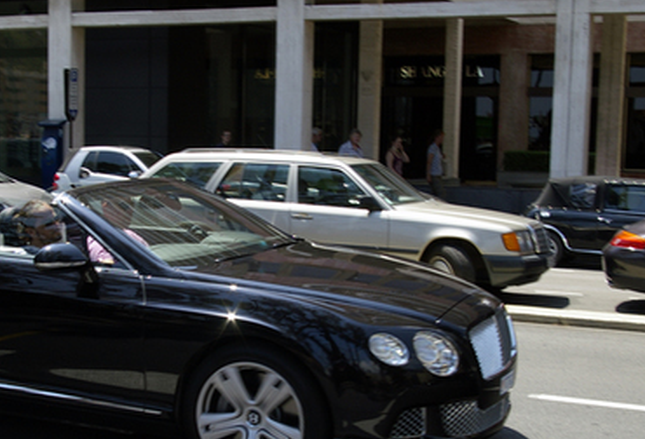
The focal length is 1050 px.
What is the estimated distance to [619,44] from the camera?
974 inches

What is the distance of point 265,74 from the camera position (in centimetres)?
2954

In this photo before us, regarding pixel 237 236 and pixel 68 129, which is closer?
pixel 237 236

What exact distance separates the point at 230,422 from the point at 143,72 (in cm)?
2160

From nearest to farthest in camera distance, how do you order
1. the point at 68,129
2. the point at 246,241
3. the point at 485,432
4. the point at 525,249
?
the point at 485,432
the point at 246,241
the point at 525,249
the point at 68,129

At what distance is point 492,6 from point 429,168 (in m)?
4.57

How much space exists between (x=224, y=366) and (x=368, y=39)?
67.0ft

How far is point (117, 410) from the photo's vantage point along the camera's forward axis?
17.2 ft

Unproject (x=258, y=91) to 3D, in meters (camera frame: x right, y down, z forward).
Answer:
(-1.78, -3.57, 29.41)

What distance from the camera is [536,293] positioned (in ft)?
41.2

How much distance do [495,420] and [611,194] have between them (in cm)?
1103

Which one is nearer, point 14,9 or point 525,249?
point 525,249

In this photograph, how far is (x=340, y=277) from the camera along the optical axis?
547cm

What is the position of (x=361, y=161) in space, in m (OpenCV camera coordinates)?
(0.46, -0.68, 12.39)

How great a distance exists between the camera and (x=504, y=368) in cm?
534

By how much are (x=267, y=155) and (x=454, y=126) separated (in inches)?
621

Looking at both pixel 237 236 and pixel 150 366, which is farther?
pixel 237 236

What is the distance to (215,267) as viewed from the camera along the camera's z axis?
5462 mm

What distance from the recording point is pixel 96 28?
26.3 metres

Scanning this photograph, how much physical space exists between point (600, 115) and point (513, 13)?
451cm

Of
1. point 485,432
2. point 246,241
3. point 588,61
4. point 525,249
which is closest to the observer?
point 485,432

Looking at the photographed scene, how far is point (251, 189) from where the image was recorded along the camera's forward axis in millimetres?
12151

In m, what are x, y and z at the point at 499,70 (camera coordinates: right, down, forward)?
(5.50, -4.63, 33.40)
